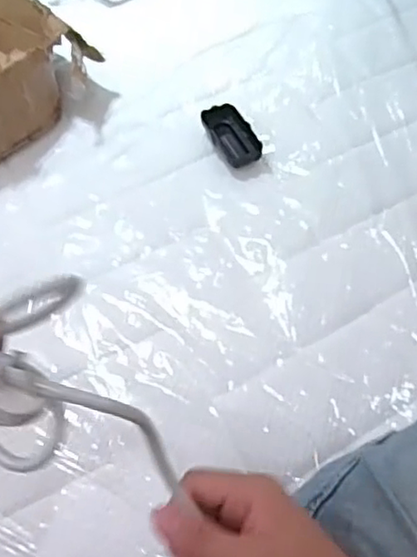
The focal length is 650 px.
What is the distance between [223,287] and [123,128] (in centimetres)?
31.5

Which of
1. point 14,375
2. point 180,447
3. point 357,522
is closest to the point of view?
point 14,375

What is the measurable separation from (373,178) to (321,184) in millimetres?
65

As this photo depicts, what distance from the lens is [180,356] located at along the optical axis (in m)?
0.70

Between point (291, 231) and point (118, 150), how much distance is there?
28.0 cm

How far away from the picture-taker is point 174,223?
2.650 ft

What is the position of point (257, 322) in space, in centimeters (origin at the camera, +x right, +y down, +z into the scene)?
(5.4, 4.8, 70.9)

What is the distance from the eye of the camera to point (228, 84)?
94.7 centimetres

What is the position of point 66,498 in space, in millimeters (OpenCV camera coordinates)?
(-135, 209, 629)

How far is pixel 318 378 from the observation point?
66.2 cm

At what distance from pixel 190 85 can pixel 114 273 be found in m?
0.35

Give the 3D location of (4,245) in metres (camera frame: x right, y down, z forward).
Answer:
(-0.255, -0.041, 0.816)

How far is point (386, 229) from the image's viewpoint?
2.502 feet

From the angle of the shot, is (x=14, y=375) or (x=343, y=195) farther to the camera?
(x=343, y=195)

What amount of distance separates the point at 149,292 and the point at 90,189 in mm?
191

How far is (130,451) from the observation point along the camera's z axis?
64.1 centimetres

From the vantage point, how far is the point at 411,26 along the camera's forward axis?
98.8cm

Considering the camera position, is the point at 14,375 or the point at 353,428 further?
the point at 353,428

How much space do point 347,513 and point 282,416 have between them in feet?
0.70

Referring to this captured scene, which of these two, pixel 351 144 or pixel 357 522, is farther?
pixel 351 144

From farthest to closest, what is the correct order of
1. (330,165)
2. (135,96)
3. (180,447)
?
(135,96), (330,165), (180,447)

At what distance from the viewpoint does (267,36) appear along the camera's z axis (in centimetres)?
100.7

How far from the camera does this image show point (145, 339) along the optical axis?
715 millimetres
